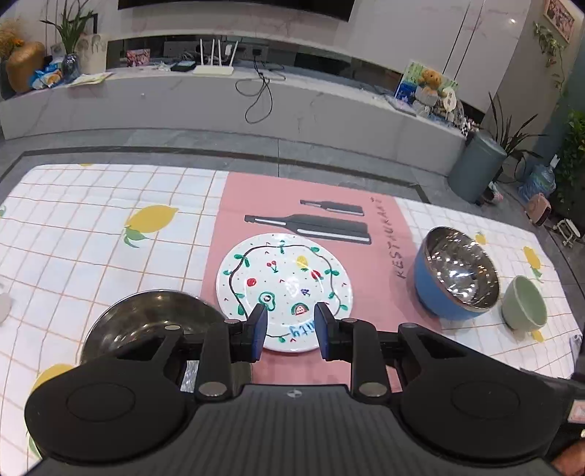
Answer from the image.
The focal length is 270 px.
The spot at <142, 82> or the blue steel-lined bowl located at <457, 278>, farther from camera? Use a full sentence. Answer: In terms of distance to the camera, between the spot at <142, 82> and the blue steel-lined bowl located at <457, 278> the larger belongs to the spot at <142, 82>.
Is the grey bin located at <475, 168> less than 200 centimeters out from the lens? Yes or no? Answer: Yes
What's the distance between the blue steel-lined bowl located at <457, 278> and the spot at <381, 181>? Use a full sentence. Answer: As the crow flies, the blue steel-lined bowl located at <457, 278> to the spot at <381, 181> is 102.5 centimeters.
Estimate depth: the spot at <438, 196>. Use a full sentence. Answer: The estimated depth of the spot at <438, 196> from the camera is 129.9 centimeters.
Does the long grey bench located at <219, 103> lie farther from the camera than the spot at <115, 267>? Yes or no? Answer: Yes
